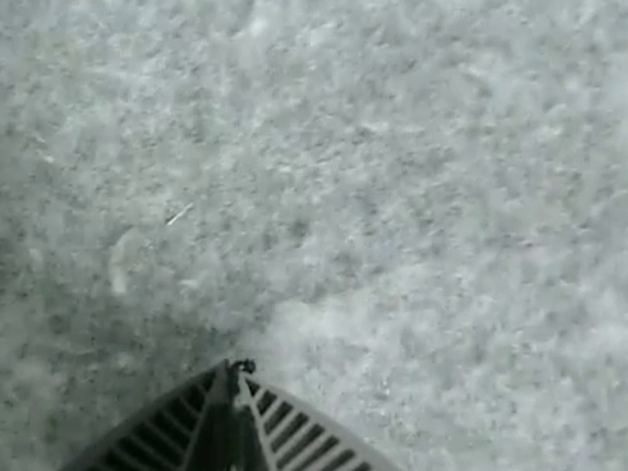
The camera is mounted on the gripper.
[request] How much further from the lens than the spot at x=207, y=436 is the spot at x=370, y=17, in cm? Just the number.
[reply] 3
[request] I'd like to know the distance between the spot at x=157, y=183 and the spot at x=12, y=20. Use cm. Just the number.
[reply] 5
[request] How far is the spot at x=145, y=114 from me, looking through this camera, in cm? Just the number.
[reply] 14
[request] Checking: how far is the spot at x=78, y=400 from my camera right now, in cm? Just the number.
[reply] 14
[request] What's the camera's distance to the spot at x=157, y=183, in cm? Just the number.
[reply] 14
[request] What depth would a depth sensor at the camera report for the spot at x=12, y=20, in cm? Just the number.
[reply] 15
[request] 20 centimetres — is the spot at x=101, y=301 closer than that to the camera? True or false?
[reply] True
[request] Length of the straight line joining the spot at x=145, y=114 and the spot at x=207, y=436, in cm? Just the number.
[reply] 7
